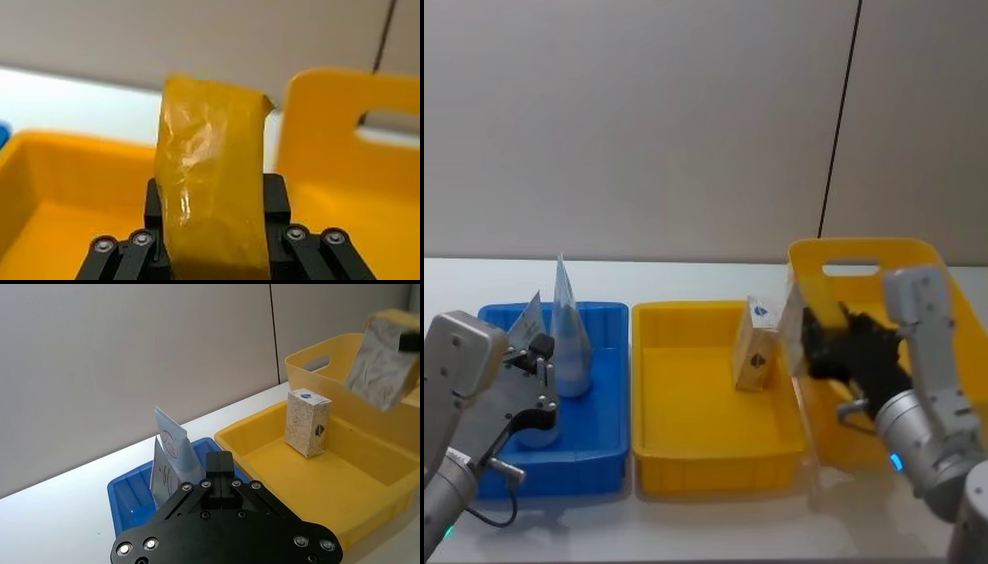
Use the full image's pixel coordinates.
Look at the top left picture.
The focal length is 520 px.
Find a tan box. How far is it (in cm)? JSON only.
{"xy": [213, 143], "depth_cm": 15.7}
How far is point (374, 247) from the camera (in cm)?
40.2
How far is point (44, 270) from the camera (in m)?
0.37
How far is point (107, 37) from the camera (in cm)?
56.5
